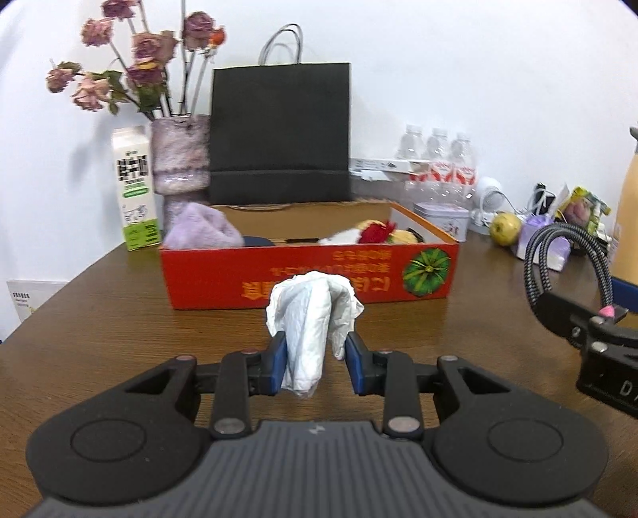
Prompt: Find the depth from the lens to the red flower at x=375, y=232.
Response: In this image, the depth of the red flower at x=375, y=232 is roughly 34.2 cm.

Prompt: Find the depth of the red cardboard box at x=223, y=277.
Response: In this image, the depth of the red cardboard box at x=223, y=277 is roughly 29.0 cm.

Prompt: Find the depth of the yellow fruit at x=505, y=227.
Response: In this image, the depth of the yellow fruit at x=505, y=227 is roughly 49.5 cm.

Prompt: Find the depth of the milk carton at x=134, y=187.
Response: In this image, the depth of the milk carton at x=134, y=187 is roughly 45.3 cm.

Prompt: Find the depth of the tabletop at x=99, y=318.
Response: In this image, the depth of the tabletop at x=99, y=318 is roughly 27.4 cm.

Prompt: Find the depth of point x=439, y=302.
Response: In this image, the depth of point x=439, y=302 is roughly 32.5 cm.

